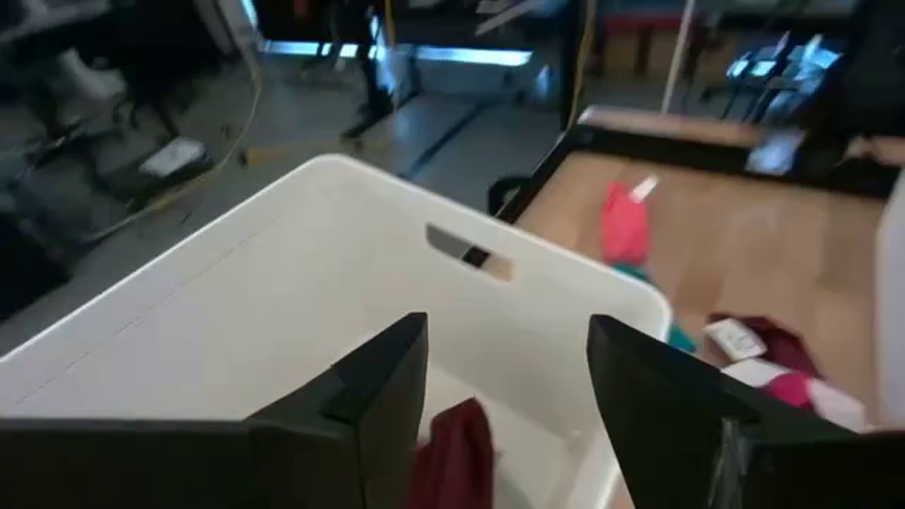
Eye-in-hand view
The maroon garment at (786, 354) is the target. Which way does the pink garment at (624, 218) have to move in the image to reach it, right or left?
Right
Is the pink garment at (624, 218) wider than 30 millimeters across?
Yes
The pink garment at (624, 218) doesn't move. Which direction in the frame, up or down, does the maroon garment at (786, 354) have to travel to reach it?
Up
